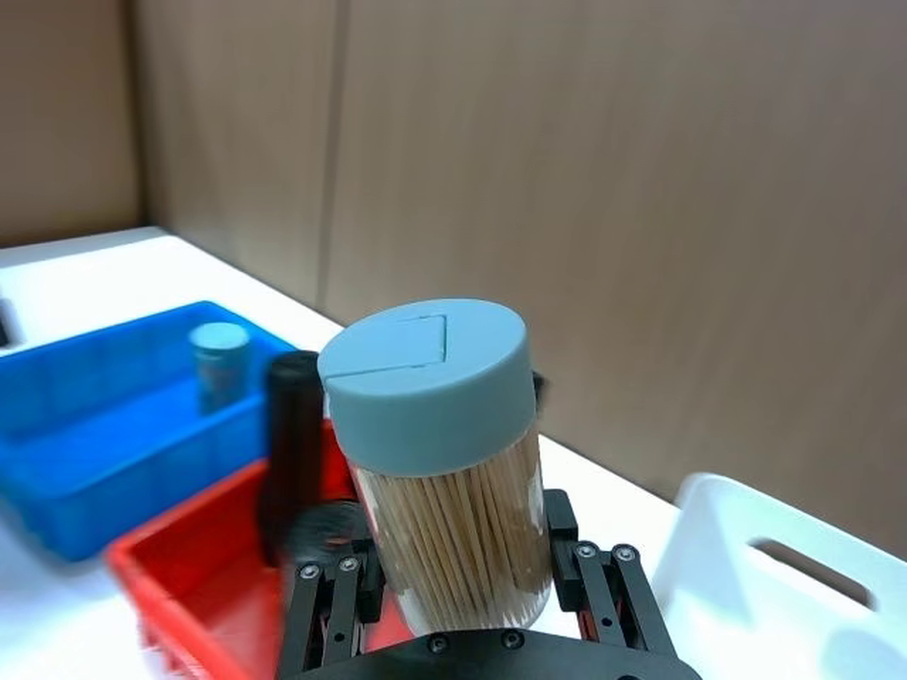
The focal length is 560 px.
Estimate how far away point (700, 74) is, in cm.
41.8
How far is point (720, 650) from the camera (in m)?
0.41
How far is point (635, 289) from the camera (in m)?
0.50
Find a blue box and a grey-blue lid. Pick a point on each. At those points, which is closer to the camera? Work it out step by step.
Blue box: at (108, 439), depth ≈ 48.8 cm
Grey-blue lid: at (427, 381), depth ≈ 10.5 cm
Depths: 10.5 < 48.8
Closer to the camera: grey-blue lid
